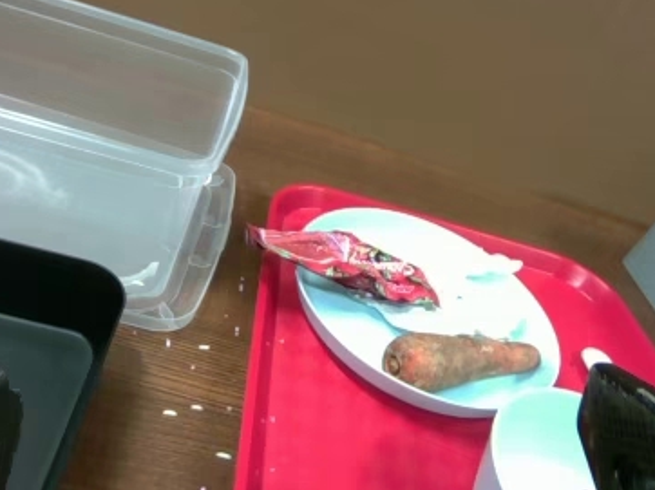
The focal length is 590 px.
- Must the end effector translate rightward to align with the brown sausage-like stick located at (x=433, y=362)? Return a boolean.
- true
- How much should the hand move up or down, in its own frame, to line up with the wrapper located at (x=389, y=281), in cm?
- In the gripper frame, the vertical correction needed to align with the wrapper located at (x=389, y=281) is 14.5 centimeters down.
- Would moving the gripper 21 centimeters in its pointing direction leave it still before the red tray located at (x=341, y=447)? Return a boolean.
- false
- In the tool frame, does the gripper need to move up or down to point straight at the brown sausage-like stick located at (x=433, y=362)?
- Shift down.
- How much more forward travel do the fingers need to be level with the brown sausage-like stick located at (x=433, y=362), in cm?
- About 17.1 centimeters along the axis.
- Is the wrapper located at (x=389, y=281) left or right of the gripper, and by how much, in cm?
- Should be 5.7 centimeters to the right.
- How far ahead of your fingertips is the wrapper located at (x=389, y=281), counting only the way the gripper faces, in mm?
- Approximately 236 millimeters.
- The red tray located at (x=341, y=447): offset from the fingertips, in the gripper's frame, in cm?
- It's 2.1 centimeters to the right, 17.3 centimeters down and 13.4 centimeters forward in the gripper's frame.
